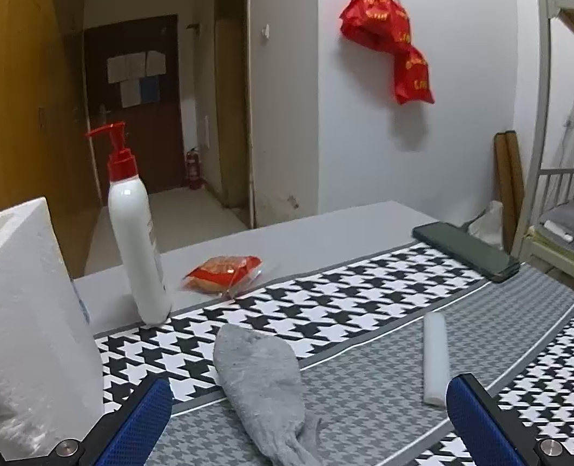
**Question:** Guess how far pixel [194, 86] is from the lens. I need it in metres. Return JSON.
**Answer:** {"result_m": 3.30}

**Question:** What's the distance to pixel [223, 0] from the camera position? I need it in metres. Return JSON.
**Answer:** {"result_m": 2.19}

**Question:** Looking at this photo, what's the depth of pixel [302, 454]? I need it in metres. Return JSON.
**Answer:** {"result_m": 0.16}

